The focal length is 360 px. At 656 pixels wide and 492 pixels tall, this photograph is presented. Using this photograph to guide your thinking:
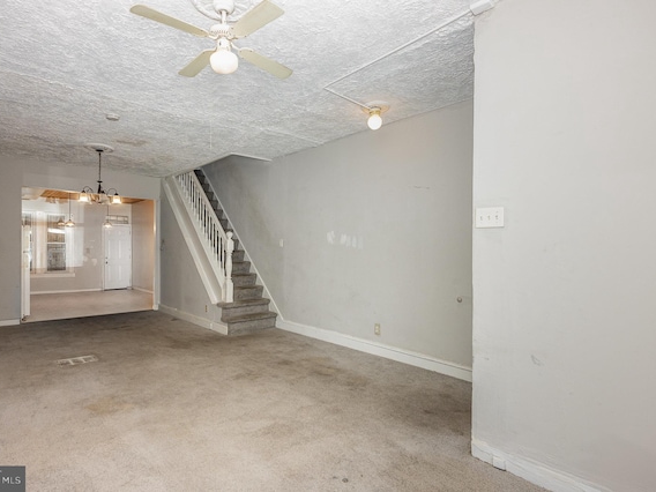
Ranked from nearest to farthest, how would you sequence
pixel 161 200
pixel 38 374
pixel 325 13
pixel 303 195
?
pixel 325 13 → pixel 38 374 → pixel 303 195 → pixel 161 200

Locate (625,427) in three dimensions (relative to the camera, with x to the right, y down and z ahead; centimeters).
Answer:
(138, 84, 172)

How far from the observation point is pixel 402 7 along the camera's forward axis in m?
2.12

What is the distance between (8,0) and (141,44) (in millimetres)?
699

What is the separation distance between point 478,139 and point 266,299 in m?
4.39

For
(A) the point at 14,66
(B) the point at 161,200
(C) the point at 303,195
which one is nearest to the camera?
(A) the point at 14,66

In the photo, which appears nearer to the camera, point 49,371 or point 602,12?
point 602,12

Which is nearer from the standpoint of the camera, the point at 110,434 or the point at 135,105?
the point at 110,434

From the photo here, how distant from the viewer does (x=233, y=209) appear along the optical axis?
6.82 metres

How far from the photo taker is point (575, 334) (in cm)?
185

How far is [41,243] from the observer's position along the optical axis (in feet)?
31.6

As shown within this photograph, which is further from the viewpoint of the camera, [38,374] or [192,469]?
[38,374]

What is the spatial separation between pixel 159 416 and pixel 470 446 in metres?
2.17

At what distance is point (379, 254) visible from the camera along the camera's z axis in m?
4.26

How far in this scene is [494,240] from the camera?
2.13 metres

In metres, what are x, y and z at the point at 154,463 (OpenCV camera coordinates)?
(-1.00, 1.25, 2.03)

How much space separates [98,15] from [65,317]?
6141 millimetres

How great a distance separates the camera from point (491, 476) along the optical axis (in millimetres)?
2012

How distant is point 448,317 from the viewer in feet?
11.9

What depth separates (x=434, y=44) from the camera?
2507 millimetres

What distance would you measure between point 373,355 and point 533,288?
8.39ft

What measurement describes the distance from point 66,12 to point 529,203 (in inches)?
114

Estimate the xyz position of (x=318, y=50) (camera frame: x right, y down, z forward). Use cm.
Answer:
(-7, -139, 255)
